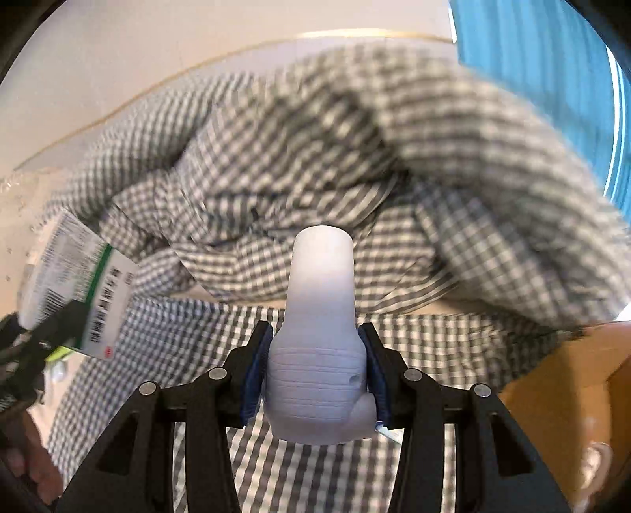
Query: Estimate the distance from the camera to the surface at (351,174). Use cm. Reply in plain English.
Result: Somewhere near 26.7 cm.
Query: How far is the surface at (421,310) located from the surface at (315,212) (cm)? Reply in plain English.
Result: Somewhere around 20.7 cm.
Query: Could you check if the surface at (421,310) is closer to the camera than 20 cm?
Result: no
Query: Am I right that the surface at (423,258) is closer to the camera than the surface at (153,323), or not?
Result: yes
